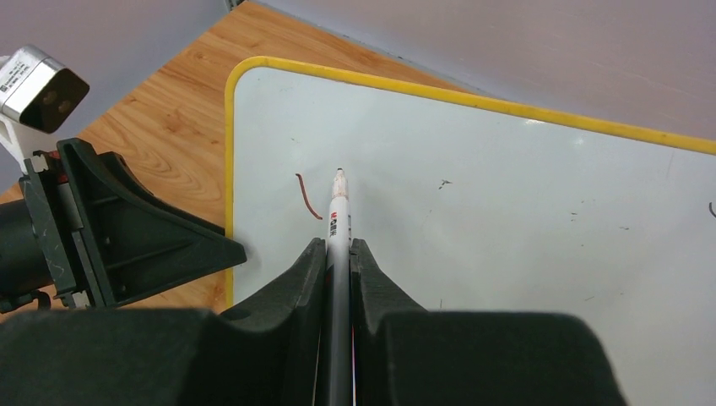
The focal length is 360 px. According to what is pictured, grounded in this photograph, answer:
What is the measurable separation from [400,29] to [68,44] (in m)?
0.458

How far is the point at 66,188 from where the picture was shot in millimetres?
201

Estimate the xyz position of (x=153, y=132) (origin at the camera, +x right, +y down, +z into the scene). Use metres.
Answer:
(-0.280, -0.095, 0.502)

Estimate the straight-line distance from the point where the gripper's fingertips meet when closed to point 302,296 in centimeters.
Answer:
6.2

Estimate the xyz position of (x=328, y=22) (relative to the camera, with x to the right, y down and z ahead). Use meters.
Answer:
(-0.044, -0.296, 0.600)

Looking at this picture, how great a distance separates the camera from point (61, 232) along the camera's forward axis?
0.197 m

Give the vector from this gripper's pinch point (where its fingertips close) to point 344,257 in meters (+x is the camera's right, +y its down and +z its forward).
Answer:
(0.002, 0.001, -0.020)

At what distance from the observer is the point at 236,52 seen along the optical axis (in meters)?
0.577

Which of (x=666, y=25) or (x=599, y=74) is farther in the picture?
(x=599, y=74)

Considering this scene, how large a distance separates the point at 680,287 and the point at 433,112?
0.542 ft

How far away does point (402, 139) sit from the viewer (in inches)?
8.00

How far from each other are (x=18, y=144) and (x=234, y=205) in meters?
0.119

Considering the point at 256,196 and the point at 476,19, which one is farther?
the point at 476,19

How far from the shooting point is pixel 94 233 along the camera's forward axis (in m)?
0.202

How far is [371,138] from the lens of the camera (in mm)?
207

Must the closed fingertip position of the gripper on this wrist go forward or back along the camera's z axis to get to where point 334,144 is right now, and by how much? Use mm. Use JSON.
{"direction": "forward", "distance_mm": 65}

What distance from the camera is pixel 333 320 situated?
0.106 metres

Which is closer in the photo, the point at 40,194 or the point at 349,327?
the point at 349,327

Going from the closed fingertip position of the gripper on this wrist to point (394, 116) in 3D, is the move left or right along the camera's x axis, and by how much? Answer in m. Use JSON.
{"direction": "right", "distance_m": 0.028}

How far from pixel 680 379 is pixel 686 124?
1.139ft

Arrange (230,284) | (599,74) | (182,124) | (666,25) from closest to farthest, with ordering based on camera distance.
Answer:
(230,284) → (666,25) → (599,74) → (182,124)

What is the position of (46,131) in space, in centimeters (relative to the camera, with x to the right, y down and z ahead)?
(-19.4, -4.4, 22.6)

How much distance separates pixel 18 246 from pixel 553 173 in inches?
11.61

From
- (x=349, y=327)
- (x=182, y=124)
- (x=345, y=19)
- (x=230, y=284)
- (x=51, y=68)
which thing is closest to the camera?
(x=349, y=327)

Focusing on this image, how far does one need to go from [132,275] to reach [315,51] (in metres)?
0.464

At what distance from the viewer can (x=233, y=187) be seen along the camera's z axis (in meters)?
0.242

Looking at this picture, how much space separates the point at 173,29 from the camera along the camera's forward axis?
0.596 m
